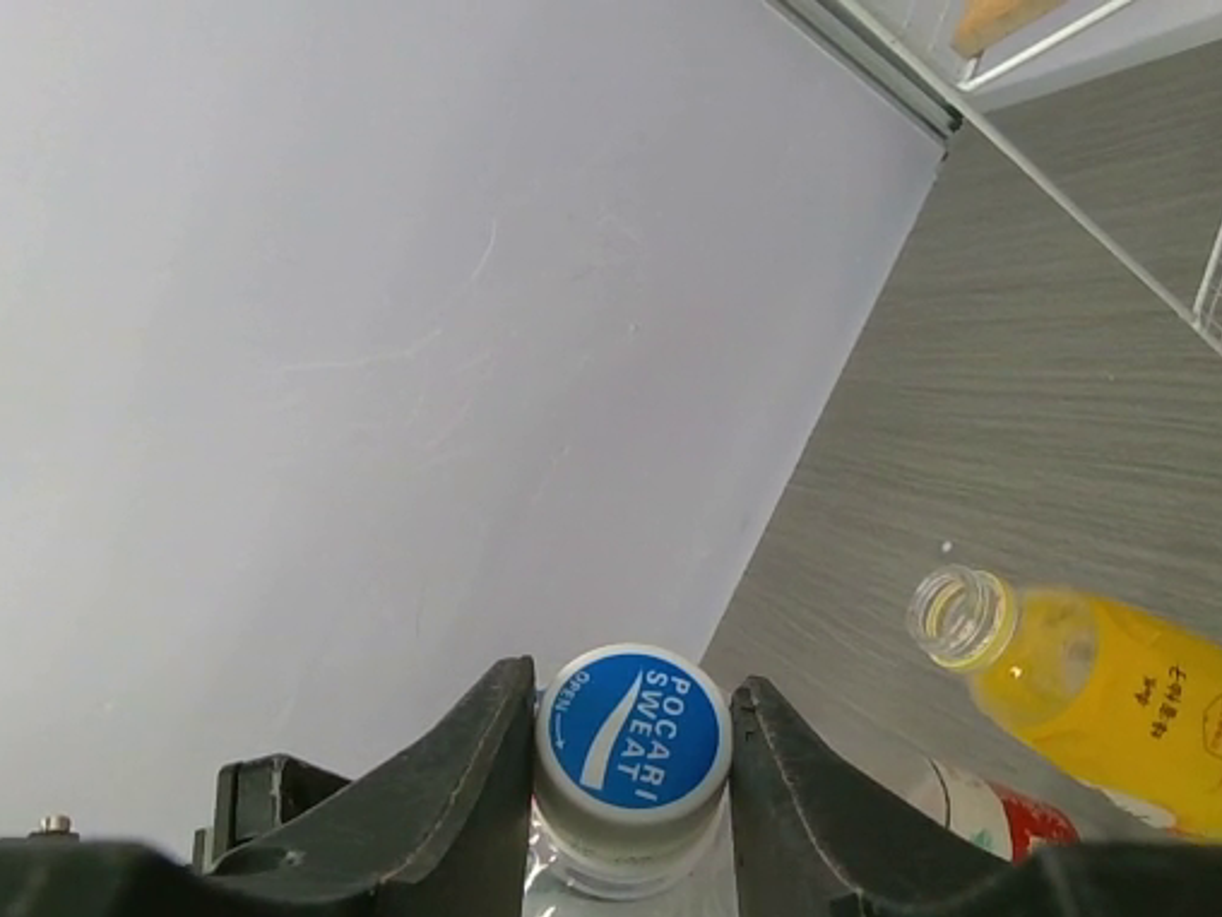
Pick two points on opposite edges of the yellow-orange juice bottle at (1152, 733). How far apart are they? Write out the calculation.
Actual size ≈ 5.8 cm
Edge pixels: (1118, 799), (1201, 639)
Size in pixels = √((1201 − 1118)² + (799 − 639)²) = 180 px
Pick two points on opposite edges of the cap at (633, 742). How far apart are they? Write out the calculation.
Actual size ≈ 3.3 cm
Edge pixels: (633, 646), (633, 874)
Size in pixels = 874 − 646 = 228 px
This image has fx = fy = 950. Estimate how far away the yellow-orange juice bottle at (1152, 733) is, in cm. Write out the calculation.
Distance = focal length × actual size / size in pixels = 950 × 5.8 / 180 = 30.6 cm
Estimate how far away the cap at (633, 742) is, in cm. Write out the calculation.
Distance = focal length × actual size / size in pixels = 950 × 3.3 / 228 = 13.8 cm
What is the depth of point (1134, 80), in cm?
61.9
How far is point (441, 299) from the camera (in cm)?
72.7
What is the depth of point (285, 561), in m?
0.732
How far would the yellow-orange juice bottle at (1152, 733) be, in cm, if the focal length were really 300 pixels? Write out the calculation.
Distance = focal length × actual size / size in pixels = 300 × 5.8 / 180 = 9.7 cm
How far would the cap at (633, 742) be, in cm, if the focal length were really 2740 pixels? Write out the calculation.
Distance = focal length × actual size / size in pixels = 2740 × 3.3 / 228 = 39.7 cm
